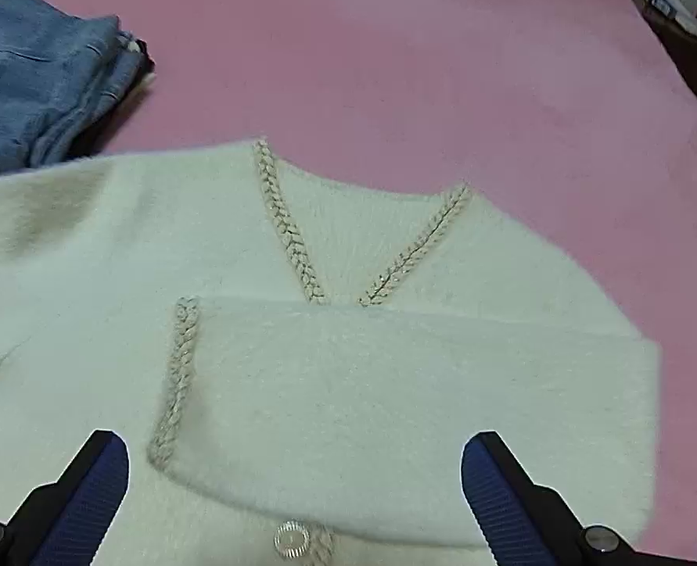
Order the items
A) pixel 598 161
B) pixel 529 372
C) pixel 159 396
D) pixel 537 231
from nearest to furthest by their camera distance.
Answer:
pixel 159 396
pixel 529 372
pixel 537 231
pixel 598 161

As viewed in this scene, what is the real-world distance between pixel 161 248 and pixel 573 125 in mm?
536

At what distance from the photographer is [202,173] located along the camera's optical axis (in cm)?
40.7

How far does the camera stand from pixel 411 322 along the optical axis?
1.212 feet

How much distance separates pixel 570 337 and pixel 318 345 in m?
0.220

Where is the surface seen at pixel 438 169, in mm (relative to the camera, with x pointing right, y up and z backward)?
(93, 116, -480)

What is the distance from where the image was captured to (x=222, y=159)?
417 mm

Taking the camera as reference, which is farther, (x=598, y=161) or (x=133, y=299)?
(x=598, y=161)

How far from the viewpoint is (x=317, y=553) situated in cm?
26.9

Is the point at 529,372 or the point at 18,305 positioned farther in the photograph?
the point at 529,372

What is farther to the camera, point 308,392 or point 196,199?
point 196,199

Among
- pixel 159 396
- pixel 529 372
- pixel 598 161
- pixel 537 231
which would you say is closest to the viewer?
pixel 159 396

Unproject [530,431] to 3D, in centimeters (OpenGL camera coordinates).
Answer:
(14.1, -11.0, -33.6)

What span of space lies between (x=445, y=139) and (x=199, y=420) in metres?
0.386

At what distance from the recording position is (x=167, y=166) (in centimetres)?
40.2

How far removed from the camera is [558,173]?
0.513 meters

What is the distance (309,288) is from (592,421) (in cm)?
25.4

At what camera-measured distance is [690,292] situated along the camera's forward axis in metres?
0.460

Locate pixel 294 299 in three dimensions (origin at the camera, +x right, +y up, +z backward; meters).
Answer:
(-0.041, -0.012, -0.367)

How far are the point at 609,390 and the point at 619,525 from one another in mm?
114

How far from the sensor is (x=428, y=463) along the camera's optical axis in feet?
1.029

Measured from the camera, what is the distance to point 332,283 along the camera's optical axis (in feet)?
1.248

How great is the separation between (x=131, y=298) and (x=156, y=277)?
0.084 ft
